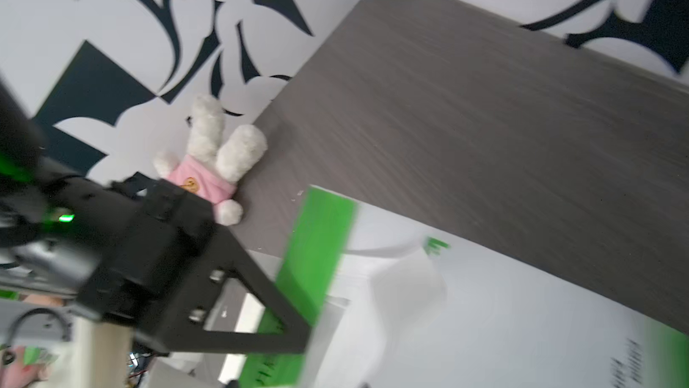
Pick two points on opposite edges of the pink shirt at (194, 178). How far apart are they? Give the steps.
Real span ≈ 11.1 cm
Opposite edges: (177, 166), (226, 199)
Span in pixels = sqrt((226 - 177)^2 + (199 - 166)^2) = 59 px
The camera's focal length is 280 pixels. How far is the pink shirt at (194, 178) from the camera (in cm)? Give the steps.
Depth = focal length * real span / span in pixels = 280 * 11.1 / 59 = 52.7 cm
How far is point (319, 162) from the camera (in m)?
0.51
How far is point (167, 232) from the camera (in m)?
0.13
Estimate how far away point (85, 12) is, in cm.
46.2
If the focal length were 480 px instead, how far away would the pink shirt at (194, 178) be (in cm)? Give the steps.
Depth = focal length * real span / span in pixels = 480 * 11.1 / 59 = 90.3 cm
